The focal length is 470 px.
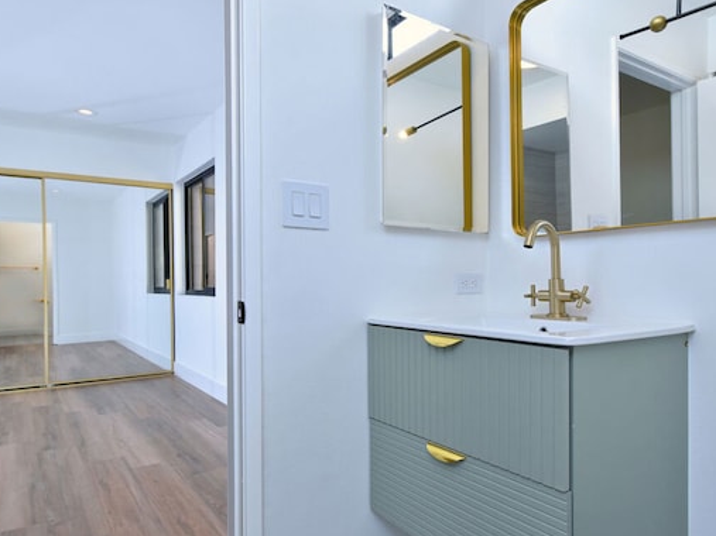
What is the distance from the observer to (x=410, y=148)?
1567mm

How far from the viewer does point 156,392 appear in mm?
4027

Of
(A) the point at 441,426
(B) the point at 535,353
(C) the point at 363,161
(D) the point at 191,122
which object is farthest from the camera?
(D) the point at 191,122

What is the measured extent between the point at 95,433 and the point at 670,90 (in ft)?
11.1

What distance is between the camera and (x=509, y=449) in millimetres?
1053

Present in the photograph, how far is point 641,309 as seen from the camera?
4.28 ft

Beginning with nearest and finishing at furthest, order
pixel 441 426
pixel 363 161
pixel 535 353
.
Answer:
1. pixel 535 353
2. pixel 441 426
3. pixel 363 161

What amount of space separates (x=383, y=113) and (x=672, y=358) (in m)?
1.05

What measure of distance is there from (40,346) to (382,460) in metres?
4.23

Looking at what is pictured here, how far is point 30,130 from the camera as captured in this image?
424 cm

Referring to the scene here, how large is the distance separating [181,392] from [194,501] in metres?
2.10

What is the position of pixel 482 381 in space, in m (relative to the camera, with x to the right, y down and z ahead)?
(0.29, 0.27, 1.12)

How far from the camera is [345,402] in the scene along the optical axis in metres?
1.42

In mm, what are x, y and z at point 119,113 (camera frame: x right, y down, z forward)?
(-1971, -1279, 3924)

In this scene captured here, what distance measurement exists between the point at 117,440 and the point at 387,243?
231 centimetres

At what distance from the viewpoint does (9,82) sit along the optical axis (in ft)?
10.8

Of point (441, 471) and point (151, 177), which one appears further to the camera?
point (151, 177)

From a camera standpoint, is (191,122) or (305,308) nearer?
(305,308)

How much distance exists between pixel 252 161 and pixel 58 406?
3384mm

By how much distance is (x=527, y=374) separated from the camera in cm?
101

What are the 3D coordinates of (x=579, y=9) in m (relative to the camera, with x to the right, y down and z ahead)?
(0.69, -0.81, 1.46)

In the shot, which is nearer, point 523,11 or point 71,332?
point 523,11

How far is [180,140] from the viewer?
15.2 ft
